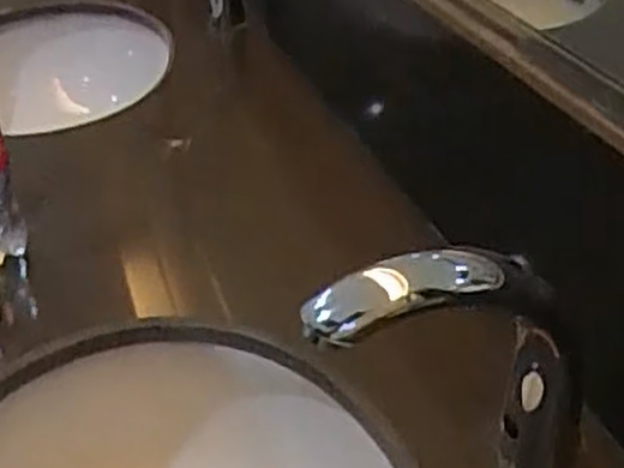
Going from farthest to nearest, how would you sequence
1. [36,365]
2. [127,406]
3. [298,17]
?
1. [298,17]
2. [127,406]
3. [36,365]

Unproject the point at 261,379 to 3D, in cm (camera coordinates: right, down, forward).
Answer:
(-4.3, 12.0, 74.5)

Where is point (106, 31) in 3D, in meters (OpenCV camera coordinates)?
(-0.316, -0.310, 1.330)

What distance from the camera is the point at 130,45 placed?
1316mm

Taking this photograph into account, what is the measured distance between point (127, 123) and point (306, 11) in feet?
1.056

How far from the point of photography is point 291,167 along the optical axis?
1.366m

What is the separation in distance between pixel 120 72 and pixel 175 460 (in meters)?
0.730

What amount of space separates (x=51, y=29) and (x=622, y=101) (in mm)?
1064

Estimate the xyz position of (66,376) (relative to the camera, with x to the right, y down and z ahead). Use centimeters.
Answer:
(-21.0, 12.1, 75.9)

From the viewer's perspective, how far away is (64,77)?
135.6cm

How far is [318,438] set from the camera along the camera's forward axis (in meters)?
0.748

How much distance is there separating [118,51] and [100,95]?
0.074 m

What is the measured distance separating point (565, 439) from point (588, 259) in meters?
0.365

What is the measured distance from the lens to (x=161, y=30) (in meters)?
1.294

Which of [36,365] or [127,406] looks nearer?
[36,365]

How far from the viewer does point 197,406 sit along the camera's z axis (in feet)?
2.495

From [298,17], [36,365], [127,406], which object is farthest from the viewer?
[298,17]

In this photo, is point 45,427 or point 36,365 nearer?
point 36,365

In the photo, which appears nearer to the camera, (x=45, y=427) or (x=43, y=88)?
(x=45, y=427)

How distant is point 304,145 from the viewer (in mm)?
1376

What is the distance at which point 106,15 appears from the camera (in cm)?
133.3

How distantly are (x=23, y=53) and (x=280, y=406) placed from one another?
2.933ft

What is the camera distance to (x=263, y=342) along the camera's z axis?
702mm
